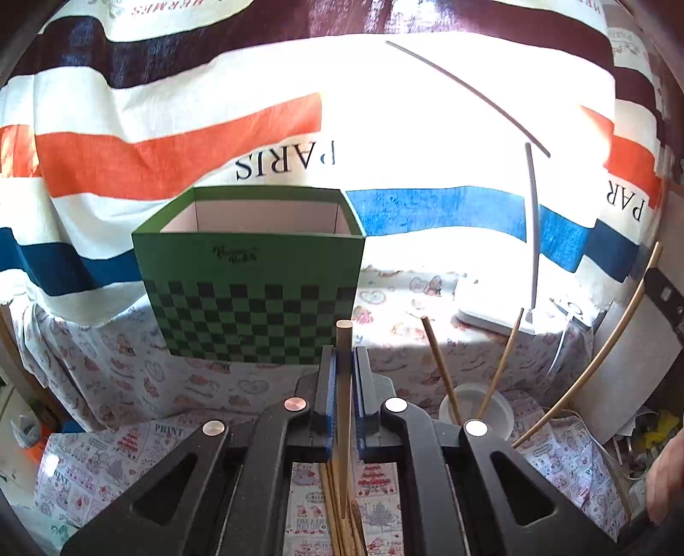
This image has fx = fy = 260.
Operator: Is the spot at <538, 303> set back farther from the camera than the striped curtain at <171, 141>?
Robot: Yes
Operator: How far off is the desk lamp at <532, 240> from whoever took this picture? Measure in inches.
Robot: About 10.0 in
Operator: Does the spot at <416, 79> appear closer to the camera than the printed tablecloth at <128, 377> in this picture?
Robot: Yes
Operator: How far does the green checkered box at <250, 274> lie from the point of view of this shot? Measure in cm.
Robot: About 17.6 cm
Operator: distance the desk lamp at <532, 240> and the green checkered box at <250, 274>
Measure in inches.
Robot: About 12.2 in
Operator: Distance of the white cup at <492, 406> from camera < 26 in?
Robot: Yes
